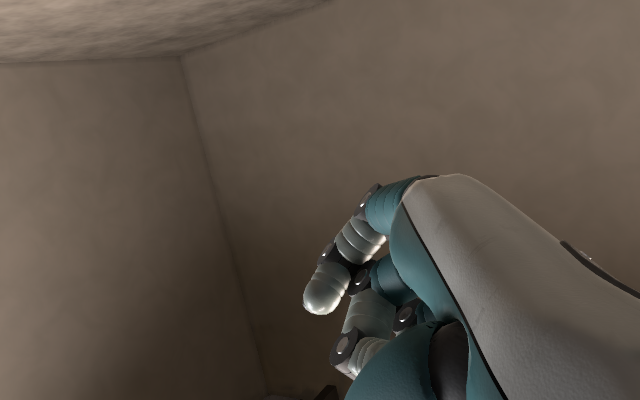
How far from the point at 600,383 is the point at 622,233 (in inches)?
172.46

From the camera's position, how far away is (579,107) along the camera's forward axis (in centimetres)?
376.1

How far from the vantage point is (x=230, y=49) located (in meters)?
5.290

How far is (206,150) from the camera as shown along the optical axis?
5845mm

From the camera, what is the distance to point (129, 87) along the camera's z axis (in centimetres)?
509.9

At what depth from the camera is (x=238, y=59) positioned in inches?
207.49

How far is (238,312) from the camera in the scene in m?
6.076

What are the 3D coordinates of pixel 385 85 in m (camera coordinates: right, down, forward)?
(0.578, -1.011, 4.506)

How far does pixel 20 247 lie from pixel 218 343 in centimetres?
242.8

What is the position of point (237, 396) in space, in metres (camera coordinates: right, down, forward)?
(-0.959, 2.284, 5.935)

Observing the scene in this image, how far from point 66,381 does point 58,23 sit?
2.885 m

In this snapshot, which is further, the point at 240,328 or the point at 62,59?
the point at 240,328

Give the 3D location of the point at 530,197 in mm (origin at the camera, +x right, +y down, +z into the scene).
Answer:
(1695, -20, 4111)

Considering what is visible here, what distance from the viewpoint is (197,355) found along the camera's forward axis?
18.046ft

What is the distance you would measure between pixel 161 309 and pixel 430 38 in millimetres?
3634

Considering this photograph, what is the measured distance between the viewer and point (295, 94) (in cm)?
502.0

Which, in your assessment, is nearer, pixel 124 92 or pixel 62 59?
pixel 62 59

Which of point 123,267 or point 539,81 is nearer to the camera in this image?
point 539,81

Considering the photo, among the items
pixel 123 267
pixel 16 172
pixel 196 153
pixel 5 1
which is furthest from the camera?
pixel 196 153

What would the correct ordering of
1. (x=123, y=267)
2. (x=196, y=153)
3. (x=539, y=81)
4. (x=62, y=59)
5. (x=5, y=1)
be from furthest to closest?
(x=196, y=153) > (x=123, y=267) > (x=62, y=59) > (x=539, y=81) > (x=5, y=1)

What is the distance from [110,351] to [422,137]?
11.202ft

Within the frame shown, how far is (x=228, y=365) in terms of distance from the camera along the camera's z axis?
5.863m

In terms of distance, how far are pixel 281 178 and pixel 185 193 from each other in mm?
1089
